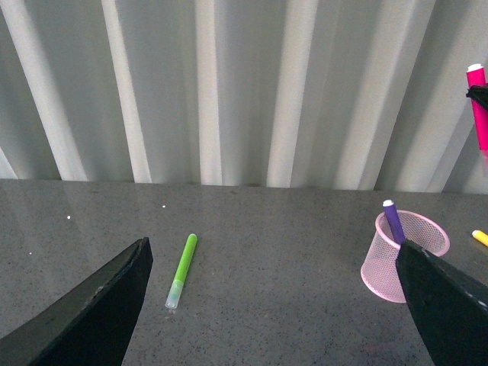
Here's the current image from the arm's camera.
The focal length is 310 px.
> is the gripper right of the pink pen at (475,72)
No
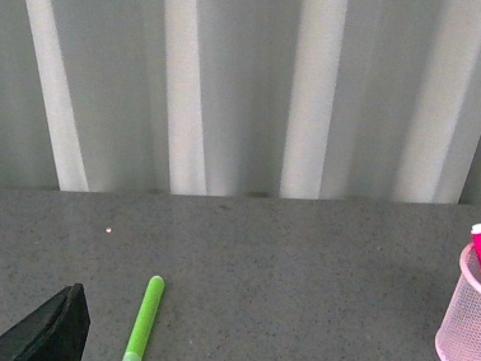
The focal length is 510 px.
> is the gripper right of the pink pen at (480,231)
No
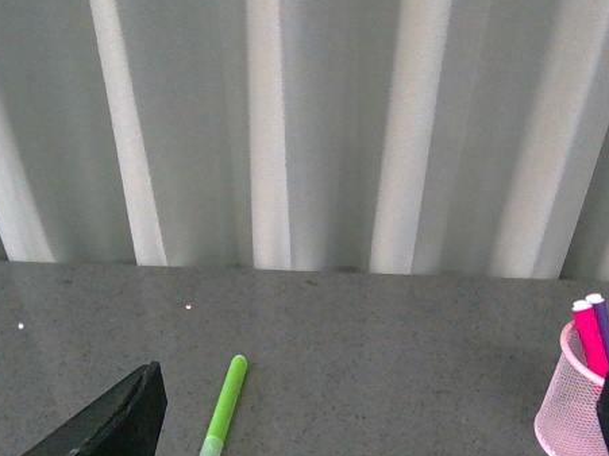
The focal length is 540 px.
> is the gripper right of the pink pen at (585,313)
No
